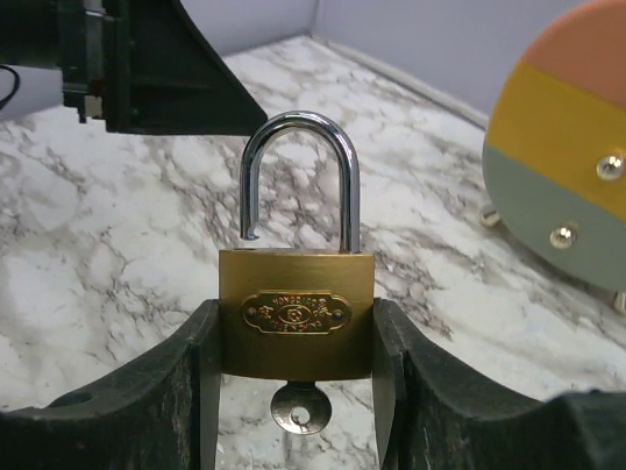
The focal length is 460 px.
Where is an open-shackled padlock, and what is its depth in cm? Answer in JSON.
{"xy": [294, 307], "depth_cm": 13.2}
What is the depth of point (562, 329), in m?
0.41
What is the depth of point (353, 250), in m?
0.14
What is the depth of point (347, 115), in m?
0.63
